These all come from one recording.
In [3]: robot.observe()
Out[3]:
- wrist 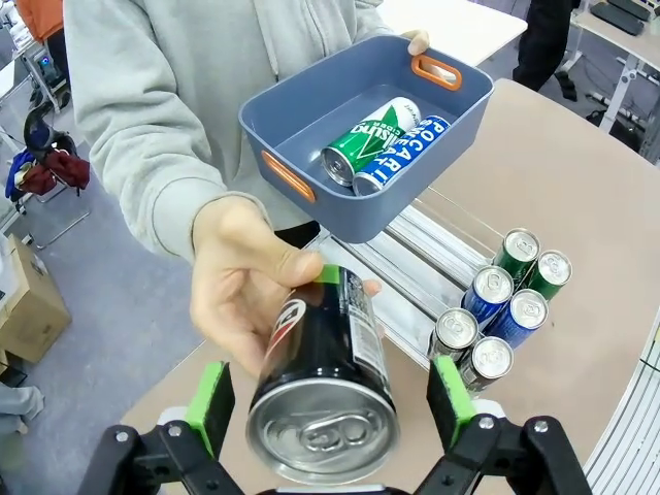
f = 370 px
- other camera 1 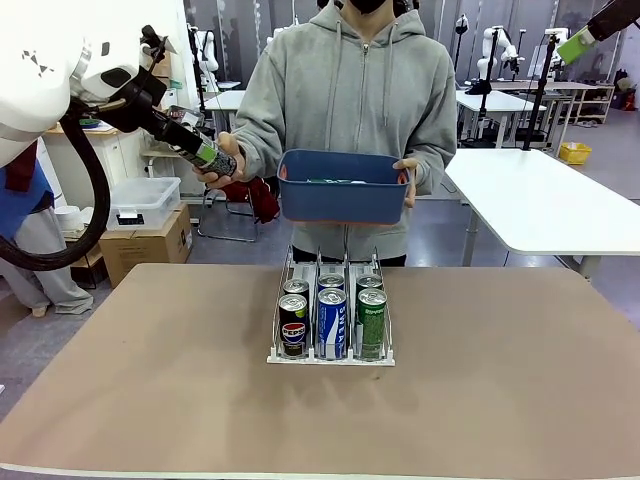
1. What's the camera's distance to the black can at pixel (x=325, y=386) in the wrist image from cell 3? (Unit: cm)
10.2 cm.
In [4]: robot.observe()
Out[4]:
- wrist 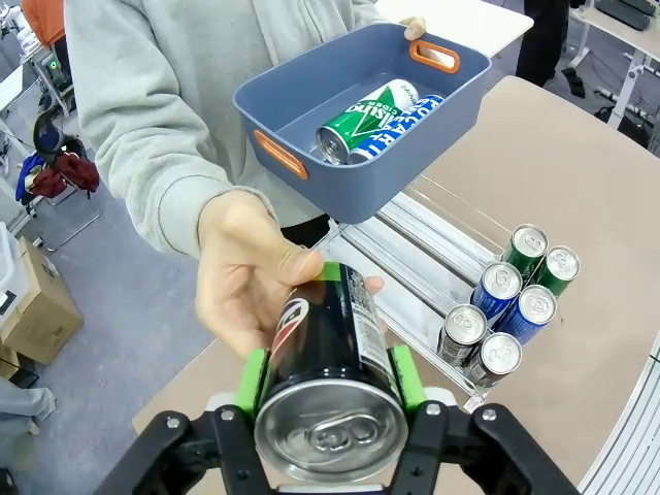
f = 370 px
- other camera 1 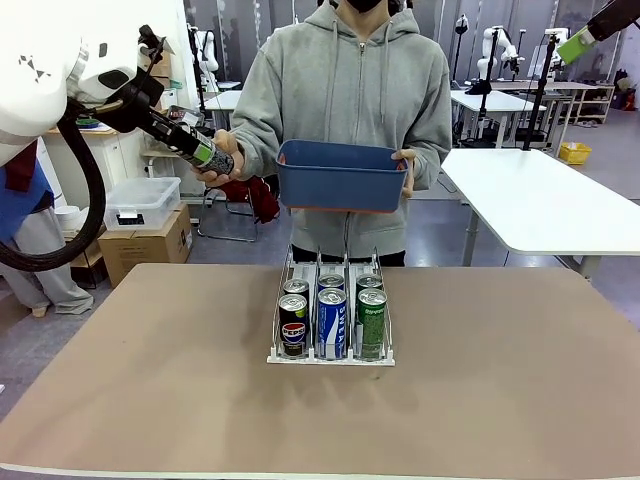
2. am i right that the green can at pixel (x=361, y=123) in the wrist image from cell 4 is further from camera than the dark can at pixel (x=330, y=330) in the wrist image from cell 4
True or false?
True.
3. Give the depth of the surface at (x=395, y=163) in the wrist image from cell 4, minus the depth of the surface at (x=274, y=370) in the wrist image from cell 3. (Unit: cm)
22.9 cm.
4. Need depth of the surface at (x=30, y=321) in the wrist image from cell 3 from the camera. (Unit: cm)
138.5 cm.
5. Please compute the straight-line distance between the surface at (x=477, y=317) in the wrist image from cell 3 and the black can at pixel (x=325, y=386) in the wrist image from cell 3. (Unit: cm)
41.4 cm.
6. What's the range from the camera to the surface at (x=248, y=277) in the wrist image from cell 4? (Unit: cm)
23.2 cm.
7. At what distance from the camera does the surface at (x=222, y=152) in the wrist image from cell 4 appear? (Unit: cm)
49.6 cm.
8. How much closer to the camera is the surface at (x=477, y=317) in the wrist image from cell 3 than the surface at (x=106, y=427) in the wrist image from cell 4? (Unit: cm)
90.0 cm.
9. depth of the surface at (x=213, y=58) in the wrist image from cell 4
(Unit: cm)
40.6 cm.
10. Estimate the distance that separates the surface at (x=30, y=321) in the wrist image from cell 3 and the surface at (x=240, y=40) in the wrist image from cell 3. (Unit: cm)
179.7 cm.
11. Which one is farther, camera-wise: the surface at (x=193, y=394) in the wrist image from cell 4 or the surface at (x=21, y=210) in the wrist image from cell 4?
The surface at (x=21, y=210) in the wrist image from cell 4.
